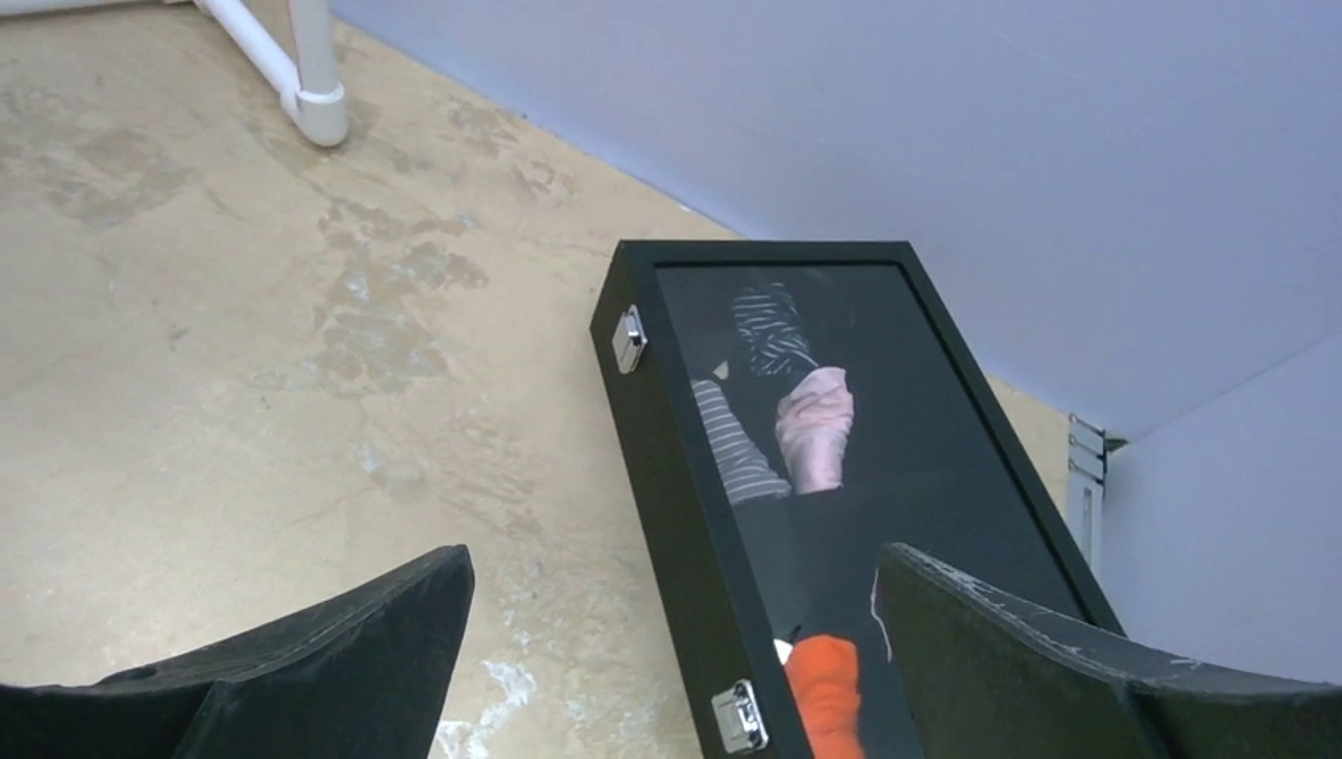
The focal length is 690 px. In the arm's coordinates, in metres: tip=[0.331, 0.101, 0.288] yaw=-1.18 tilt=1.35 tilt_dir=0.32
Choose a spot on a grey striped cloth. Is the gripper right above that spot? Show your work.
Grey striped cloth: at (752, 481)
Going straight down, the gripper lands at: (526, 740)
Error right in the image ≈ 0.116 m
Error up in the image ≈ 0.139 m
Image right, in the arm's axes = (cos(yaw), sin(yaw)) = (cos(-1.18), sin(-1.18)) = (0.381, -0.925)
Image up, in the arm's axes = (-sin(yaw), cos(yaw)) = (0.925, 0.381)
Move = error right * image right + error up * image up = 0.116 * (0.381, -0.925) + 0.139 * (0.925, 0.381) = (0.173, -0.054) m
New position = tip + move = (0.331, 0.101) + (0.173, -0.054) = (0.504, 0.047) m
Length of the move = sqrt(0.173^2 + (-0.054)^2) = 0.181 m
Lined up (within 0.02 m)? 0.181 >= 0.02, so no
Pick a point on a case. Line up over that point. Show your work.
Case: at (822, 446)
Going straight down, the gripper lands at: (526, 740)
Error right in the image ≈ 0.170 m
Error up in the image ≈ 0.173 m
Image right, in the arm's axes = (cos(yaw), sin(yaw)) = (cos(-1.18), sin(-1.18)) = (0.381, -0.925)
Image up, in the arm's axes = (-sin(yaw), cos(yaw)) = (0.925, 0.381)
Move = error right * image right + error up * image up = 0.170 * (0.381, -0.925) + 0.173 * (0.925, 0.381) = (0.225, -0.091) m
New position = tip + move = (0.331, 0.101) + (0.225, -0.091) = (0.556, 0.010) m
Length of the move = sqrt(0.225^2 + (-0.091)^2) = 0.243 m
Lined up before the move (within 0.02 m)? 0.243 >= 0.02, so no
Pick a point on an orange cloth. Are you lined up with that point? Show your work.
Orange cloth: at (822, 663)
Going straight down, the gripper lands at: (526, 740)
Error right in the image ≈ 0.149 m
Error up in the image ≈ 0.034 m
Image right, in the arm's axes = (cos(yaw), sin(yaw)) = (cos(-1.18), sin(-1.18)) = (0.381, -0.925)
Image up, in the arm's axes = (-sin(yaw), cos(yaw)) = (0.925, 0.381)
Move = error right * image right + error up * image up = 0.149 * (0.381, -0.925) + 0.034 * (0.925, 0.381) = (0.088, -0.125) m
New position = tip + move = (0.331, 0.101) + (0.088, -0.125) = (0.419, -0.024) m
Length of the move = sqrt(0.088^2 + (-0.125)^2) = 0.153 m
Lined up (within 0.02 m)? 0.153 >= 0.02, so no
